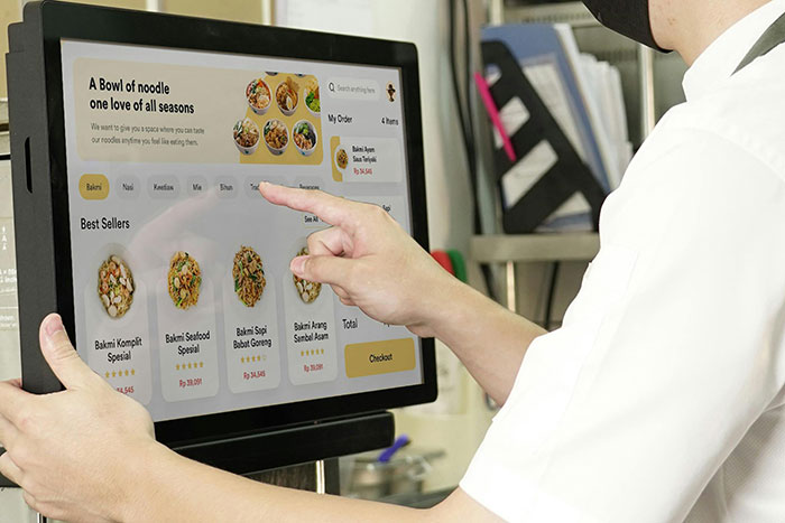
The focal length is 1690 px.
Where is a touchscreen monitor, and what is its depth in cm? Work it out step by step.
Pixel: (215, 227)
Opposite edges: (185, 49), (262, 405)
Apparent span = sqrt((262 - 185)^2 + (405 - 49)^2) = 364 px
True span ≈ 27.0 cm
Depth = focal length * true span / apparent span = 1690 * 27.0 / 364 = 125.4 cm
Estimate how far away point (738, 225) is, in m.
1.070
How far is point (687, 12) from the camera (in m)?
1.197
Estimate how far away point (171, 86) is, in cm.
123.7
